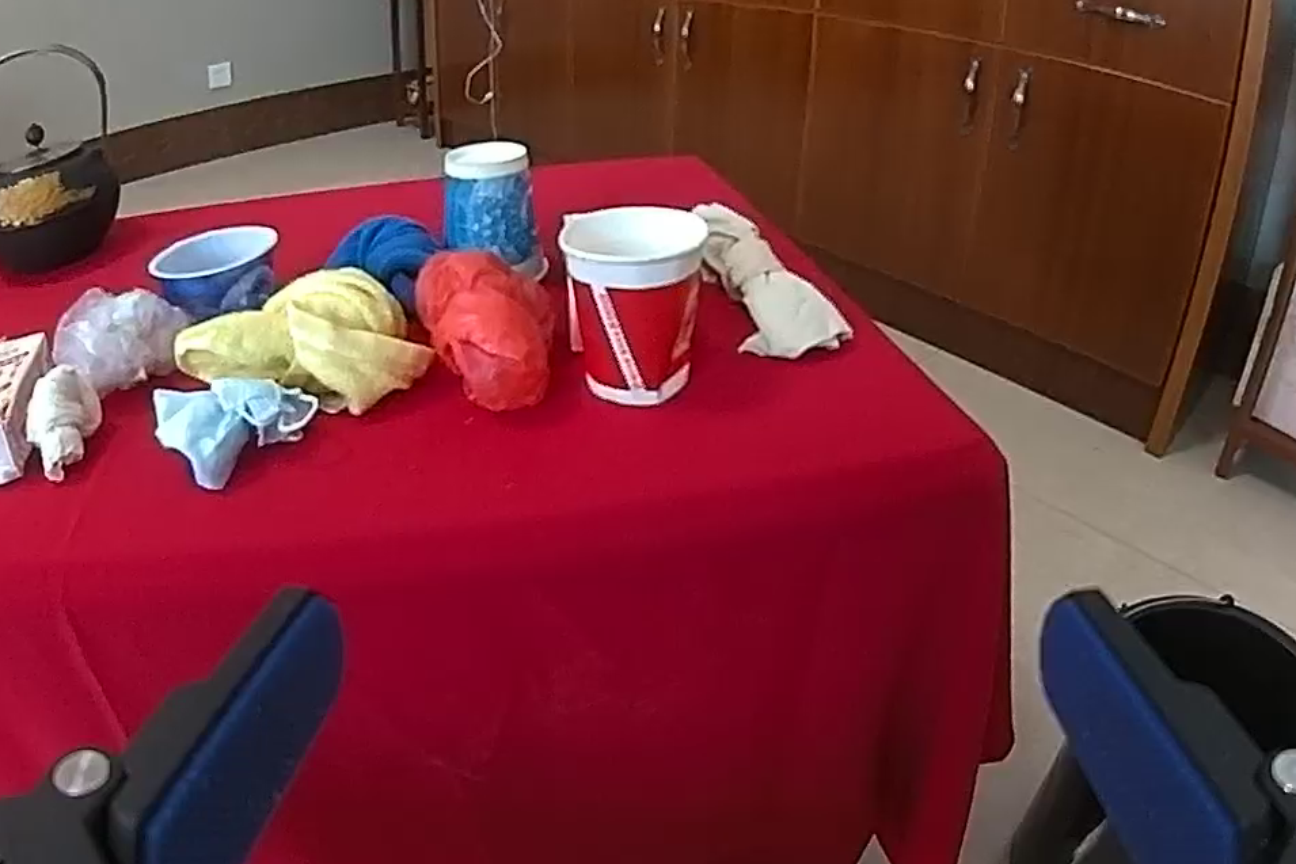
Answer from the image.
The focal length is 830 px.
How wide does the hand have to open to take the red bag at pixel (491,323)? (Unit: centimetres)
6.2 cm
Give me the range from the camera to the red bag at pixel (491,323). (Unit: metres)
0.380 m
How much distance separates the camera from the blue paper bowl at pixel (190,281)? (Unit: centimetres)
42.1 cm
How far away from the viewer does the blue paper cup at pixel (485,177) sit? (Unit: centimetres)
48.4 cm
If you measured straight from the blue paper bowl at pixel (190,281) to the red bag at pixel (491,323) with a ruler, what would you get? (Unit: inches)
8.0 in
